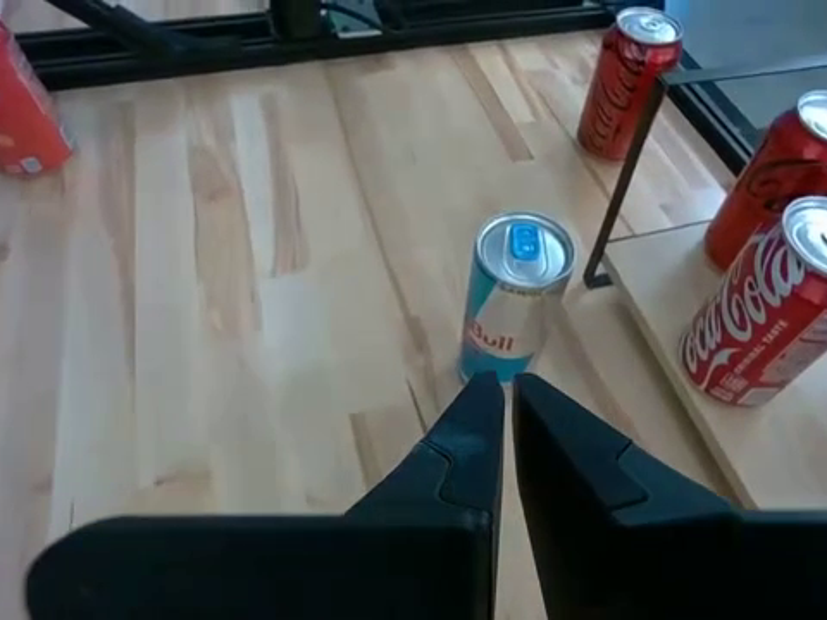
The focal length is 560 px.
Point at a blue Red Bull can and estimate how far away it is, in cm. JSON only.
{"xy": [524, 255], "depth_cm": 28.7}
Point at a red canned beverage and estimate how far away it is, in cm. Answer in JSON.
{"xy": [819, 157], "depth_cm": 31.1}
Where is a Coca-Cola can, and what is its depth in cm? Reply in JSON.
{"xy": [810, 272], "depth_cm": 25.2}
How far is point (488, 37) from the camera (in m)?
0.65
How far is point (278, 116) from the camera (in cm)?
54.2
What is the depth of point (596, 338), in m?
0.42
